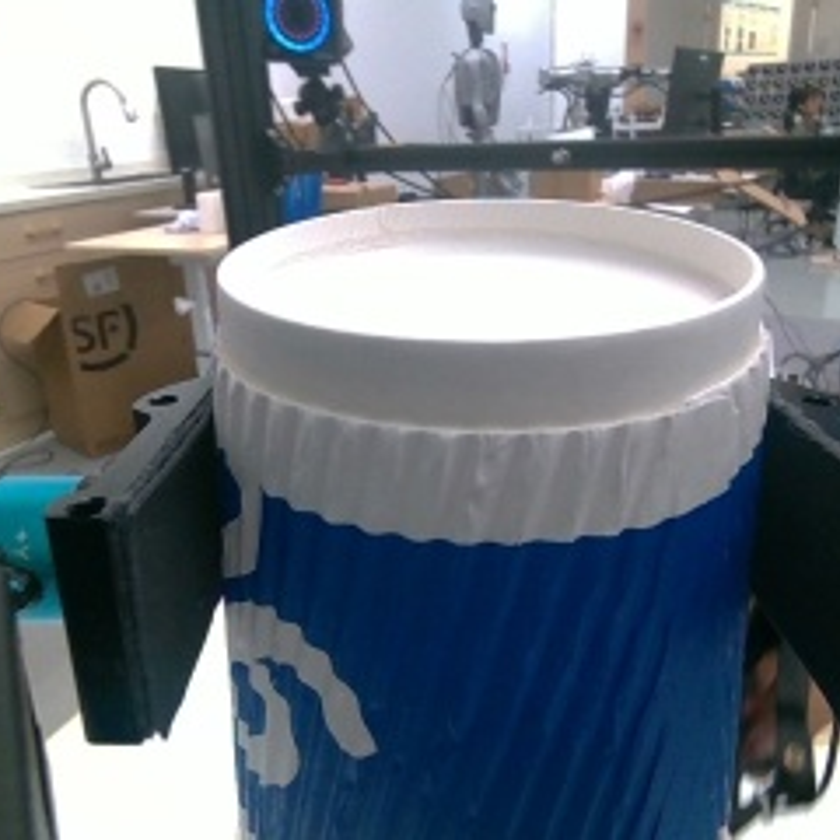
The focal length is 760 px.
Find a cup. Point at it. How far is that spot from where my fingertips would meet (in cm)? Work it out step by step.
Where the fingertips would meet: at (478, 470), depth ≈ 11.4 cm
Cup: at (488, 526), depth ≈ 6.9 cm
Forward = object depth - fingertip depth = 6.9 - 11.4 = -4.5 cm
Right of the fingertips ≈ -0.3 cm
Down from the fingertips ≈ 0.2 cm
Distance = √(forward² + right² + down²) = √((-4.5)² + (-0.3)² + 0.2²) = 4.5 cm
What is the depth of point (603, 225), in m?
0.10
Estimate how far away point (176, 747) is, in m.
0.55
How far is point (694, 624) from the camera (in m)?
0.08
